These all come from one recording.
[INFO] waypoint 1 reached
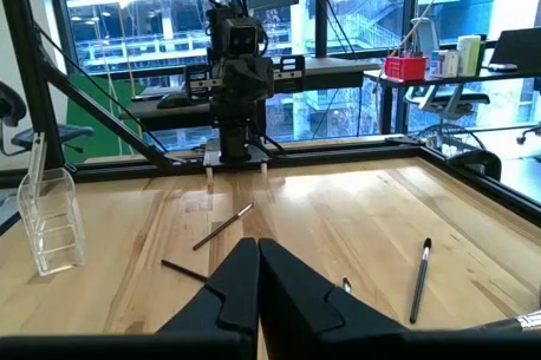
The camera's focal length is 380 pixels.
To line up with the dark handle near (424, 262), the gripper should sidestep right.
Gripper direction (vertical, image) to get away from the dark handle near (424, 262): up.
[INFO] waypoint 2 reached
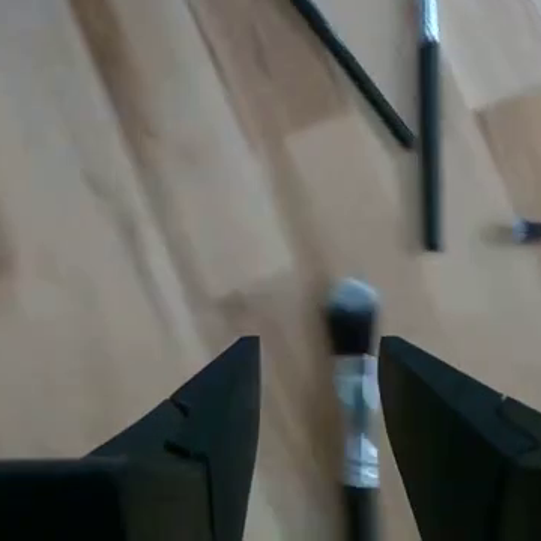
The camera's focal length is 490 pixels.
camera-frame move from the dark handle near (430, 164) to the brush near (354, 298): 3.0 cm left, 5.1 cm down and 0.3 cm back
